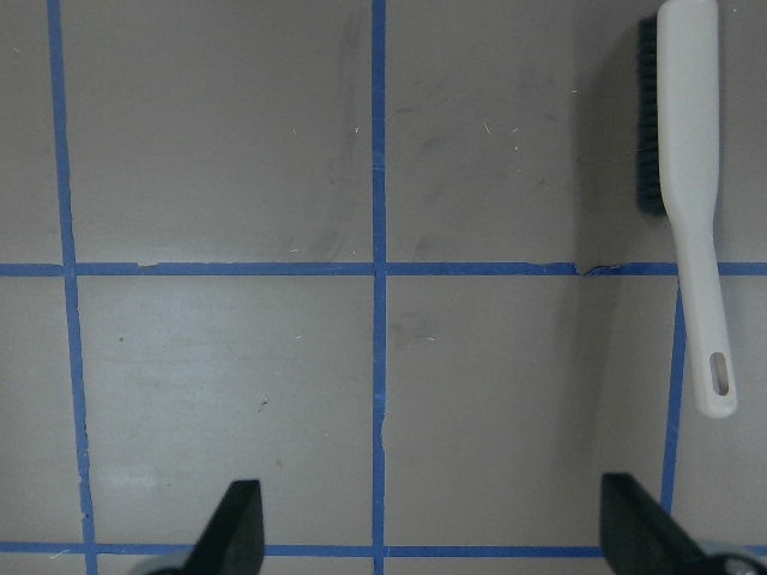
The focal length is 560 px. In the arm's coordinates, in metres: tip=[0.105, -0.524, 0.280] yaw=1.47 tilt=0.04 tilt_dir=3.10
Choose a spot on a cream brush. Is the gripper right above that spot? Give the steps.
Cream brush: pixel (688, 204)
Spot straight below the gripper: (405, 337)
Error right in the picture ≈ 0.189 m
Error up in the picture ≈ 0.096 m
Picture right, in the arm's axes = (cos(yaw), sin(yaw)) = (cos(1.47), sin(1.47)) = (0.101, 0.995)
Picture up, in the arm's axes = (-sin(yaw), cos(yaw)) = (-0.995, 0.101)
Move = error right × picture right + error up × picture up = 0.189 × (0.101, 0.995) + 0.096 × (-0.995, 0.101) = (-0.076, 0.198) m
New position = tip + move = (0.105, -0.524) + (-0.076, 0.198) = (0.029, -0.326) m
Distance to move = √((-0.076)² + 0.198²) = 0.212 m
Lined up (within 0.02 m)? 0.212 ≥ 0.02, so no
